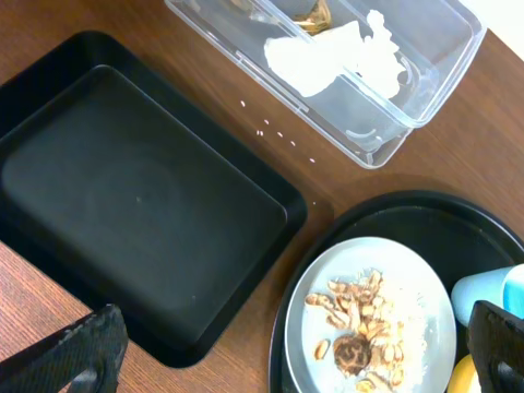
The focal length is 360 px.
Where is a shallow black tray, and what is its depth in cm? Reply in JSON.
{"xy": [100, 175], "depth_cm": 33.0}
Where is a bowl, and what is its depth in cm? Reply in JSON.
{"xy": [360, 255], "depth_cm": 37.1}
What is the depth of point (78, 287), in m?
0.299
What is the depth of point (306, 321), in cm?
34.1
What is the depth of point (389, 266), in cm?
37.9
